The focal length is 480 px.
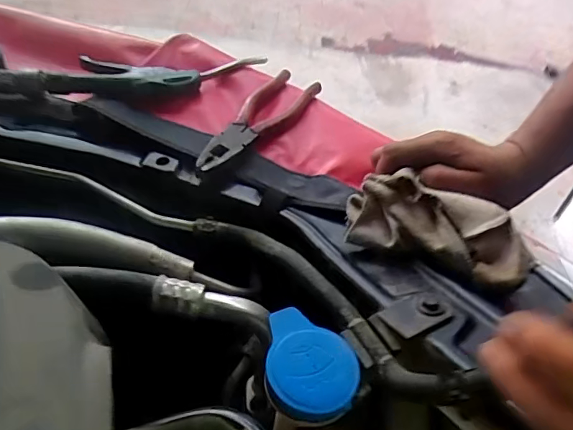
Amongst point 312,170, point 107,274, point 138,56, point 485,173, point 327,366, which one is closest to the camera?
point 327,366

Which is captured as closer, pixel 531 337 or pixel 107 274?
pixel 531 337

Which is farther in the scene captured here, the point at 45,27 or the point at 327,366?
the point at 45,27

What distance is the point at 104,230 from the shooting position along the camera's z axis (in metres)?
0.36

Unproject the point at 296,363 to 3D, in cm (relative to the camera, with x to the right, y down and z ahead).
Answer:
(0.5, 8.0, 26.1)

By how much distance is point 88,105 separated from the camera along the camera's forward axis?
0.45 meters

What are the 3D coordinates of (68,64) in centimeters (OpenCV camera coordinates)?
(-25.4, -17.5, 56.4)

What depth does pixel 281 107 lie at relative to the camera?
1.659 feet

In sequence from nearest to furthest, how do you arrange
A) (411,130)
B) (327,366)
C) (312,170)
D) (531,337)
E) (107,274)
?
(531,337) < (327,366) < (107,274) < (312,170) < (411,130)

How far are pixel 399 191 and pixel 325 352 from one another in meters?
0.14

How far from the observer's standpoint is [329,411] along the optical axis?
0.24 meters

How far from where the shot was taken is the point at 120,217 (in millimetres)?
409

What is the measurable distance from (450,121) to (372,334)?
2.23m

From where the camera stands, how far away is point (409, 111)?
2.31 metres

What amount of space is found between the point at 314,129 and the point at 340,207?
0.12 m

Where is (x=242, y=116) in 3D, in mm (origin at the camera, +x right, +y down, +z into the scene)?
(-42, -92, 453)

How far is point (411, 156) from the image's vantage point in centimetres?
38.3

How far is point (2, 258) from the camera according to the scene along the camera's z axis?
0.775 feet

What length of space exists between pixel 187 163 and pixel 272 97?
0.14 meters

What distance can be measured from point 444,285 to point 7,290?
0.824 feet

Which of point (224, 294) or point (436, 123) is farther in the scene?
point (436, 123)

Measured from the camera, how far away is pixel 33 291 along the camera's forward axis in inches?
8.74

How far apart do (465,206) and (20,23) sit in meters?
0.52
